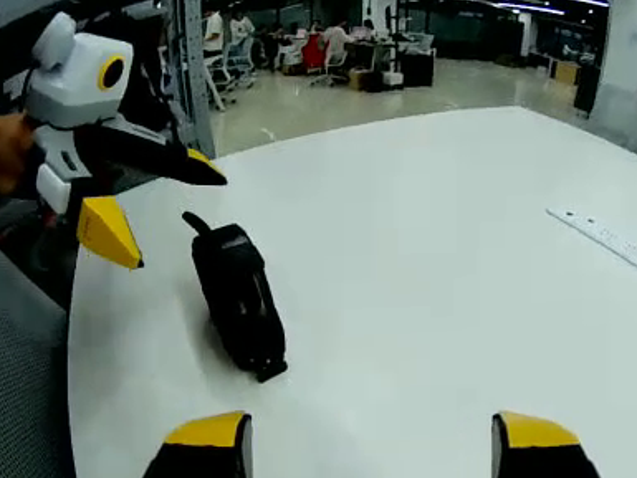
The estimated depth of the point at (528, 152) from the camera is 57.8 centimetres.
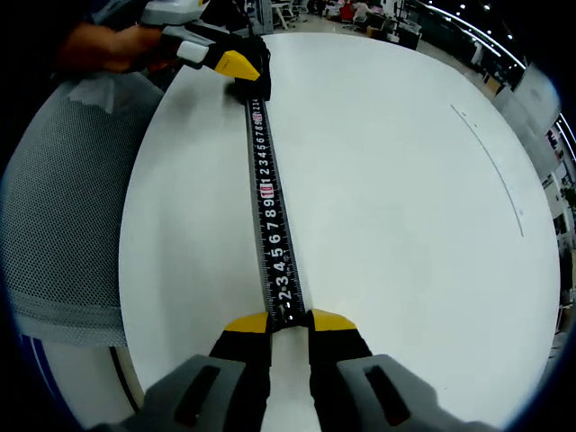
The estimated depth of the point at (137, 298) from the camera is 12.7 centimetres.
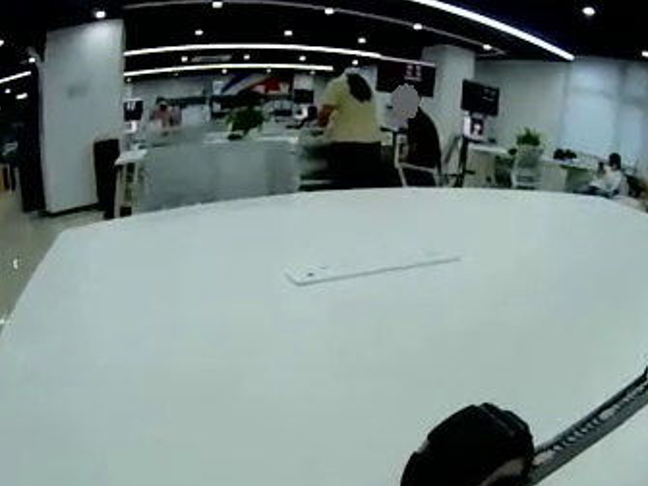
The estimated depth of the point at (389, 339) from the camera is 42.5 centimetres.
